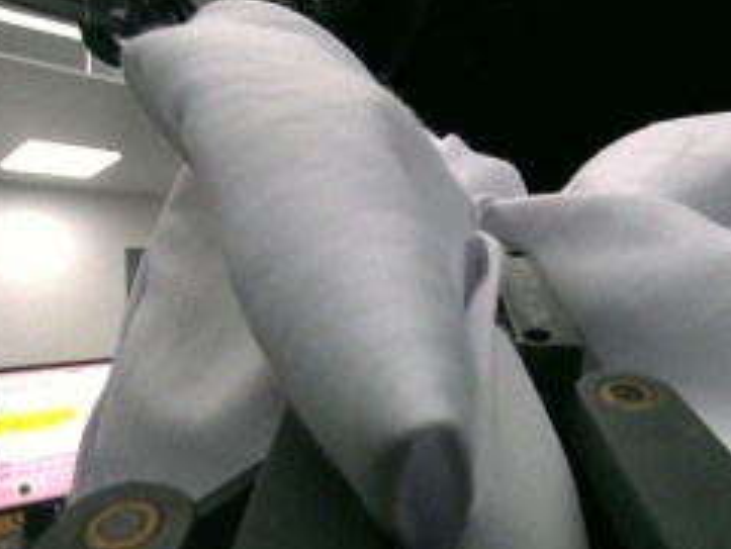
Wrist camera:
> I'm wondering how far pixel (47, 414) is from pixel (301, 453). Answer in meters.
Roughly 1.91 m
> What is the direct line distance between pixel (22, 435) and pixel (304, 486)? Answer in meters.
Roughly 1.91 m
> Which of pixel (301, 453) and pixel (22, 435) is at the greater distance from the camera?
Pixel (22, 435)
